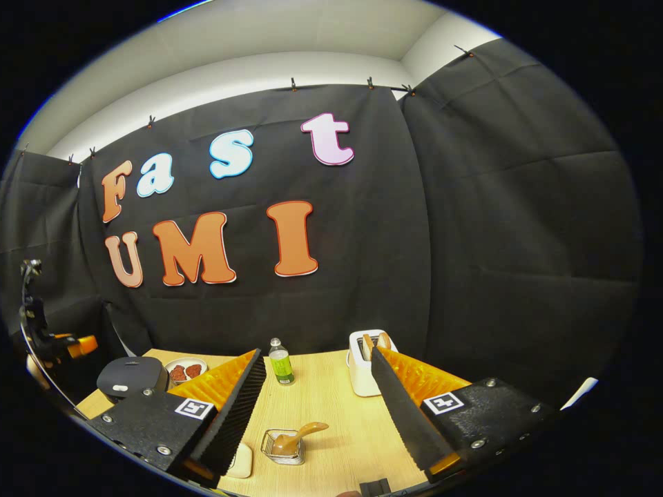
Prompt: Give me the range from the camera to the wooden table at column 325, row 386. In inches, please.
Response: about 22.5 in

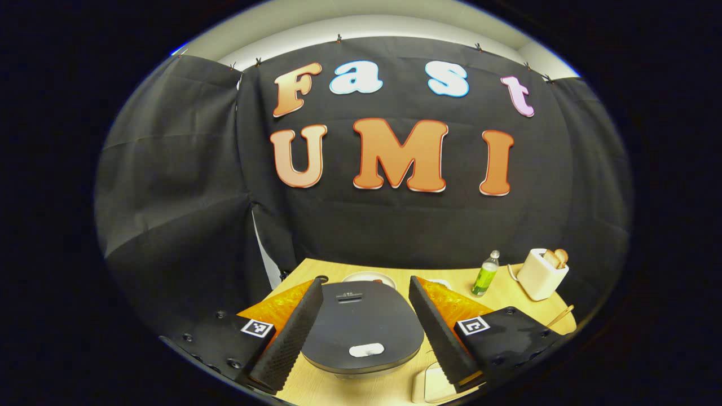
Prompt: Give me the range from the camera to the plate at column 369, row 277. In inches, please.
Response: about 26.3 in

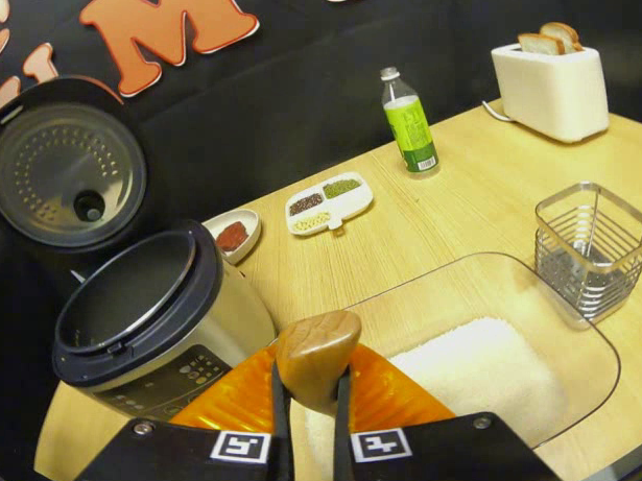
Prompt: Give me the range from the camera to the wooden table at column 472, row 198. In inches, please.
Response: about 18.1 in

